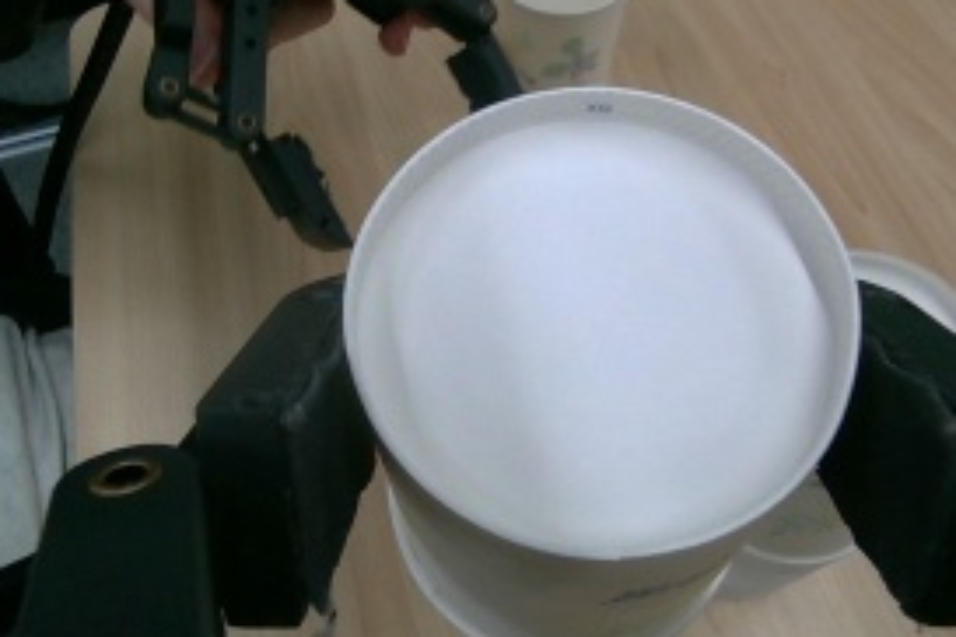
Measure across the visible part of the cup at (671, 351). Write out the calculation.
Physical size ~ 5.2 cm
Endpoints: (375, 432), (858, 301)
Apparent size = sqrt((858 - 375)**2 + (432 - 301)**2) = 500 px
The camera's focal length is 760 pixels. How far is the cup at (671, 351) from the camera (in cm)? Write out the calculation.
Depth = focal length * physical size / apparent size = 760 * 5.2 / 500 = 7.9 cm
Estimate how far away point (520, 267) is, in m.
0.087
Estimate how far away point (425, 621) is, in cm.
31.4
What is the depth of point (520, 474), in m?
0.076
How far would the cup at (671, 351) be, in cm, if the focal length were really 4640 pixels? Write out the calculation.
Depth = focal length * physical size / apparent size = 4640 * 5.2 / 500 = 48.3 cm
